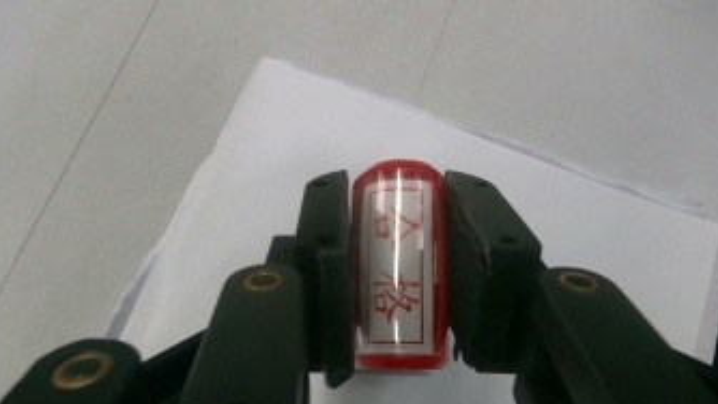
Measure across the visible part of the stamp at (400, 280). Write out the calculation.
Real span ~ 4.8 cm
Edges: (400, 160), (400, 370)
Span in the image = 370 - 160 = 210 px
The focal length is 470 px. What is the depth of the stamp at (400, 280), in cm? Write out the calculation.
Distance from the camera = focal length * real span / span in the image = 470 * 4.8 / 210 = 10.7 cm
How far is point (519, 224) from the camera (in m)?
0.09
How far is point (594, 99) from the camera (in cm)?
15.3
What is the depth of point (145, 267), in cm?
13.4
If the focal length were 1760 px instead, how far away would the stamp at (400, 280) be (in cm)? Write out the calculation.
Distance from the camera = focal length * real span / span in the image = 1760 * 4.8 / 210 = 40.2 cm
